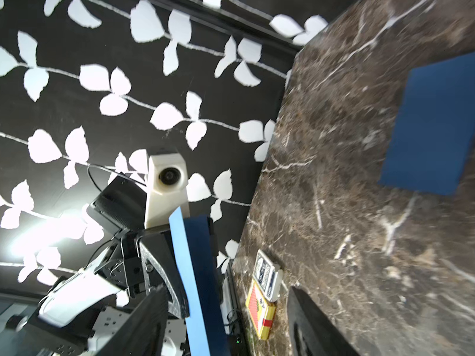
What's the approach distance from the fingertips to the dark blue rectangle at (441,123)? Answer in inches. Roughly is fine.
5 inches
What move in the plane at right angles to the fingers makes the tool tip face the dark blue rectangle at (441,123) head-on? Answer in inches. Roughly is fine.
right by 8 inches / up by 2 inches
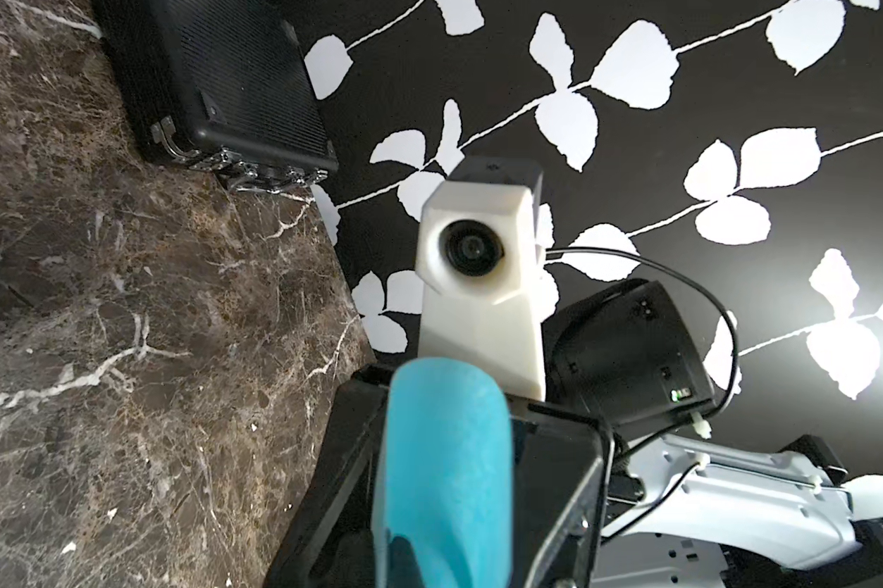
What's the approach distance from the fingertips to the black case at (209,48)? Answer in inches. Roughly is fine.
16 inches
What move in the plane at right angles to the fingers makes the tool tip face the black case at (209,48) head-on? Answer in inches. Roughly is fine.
left by 6 inches / up by 3 inches
